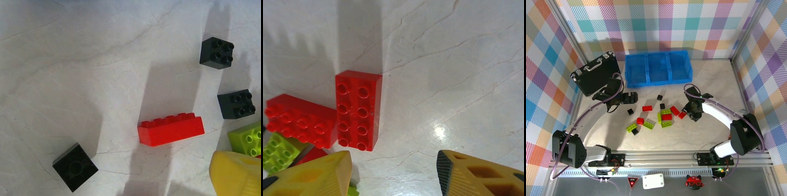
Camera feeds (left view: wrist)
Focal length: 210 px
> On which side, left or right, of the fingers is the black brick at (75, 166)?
Going by the photo, left.
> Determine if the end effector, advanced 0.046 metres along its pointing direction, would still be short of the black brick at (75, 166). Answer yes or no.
Yes
